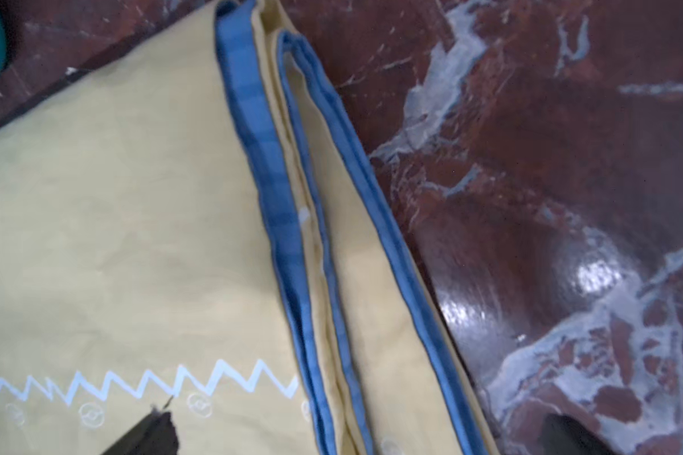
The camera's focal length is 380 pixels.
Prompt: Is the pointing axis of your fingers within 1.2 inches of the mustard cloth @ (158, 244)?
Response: no

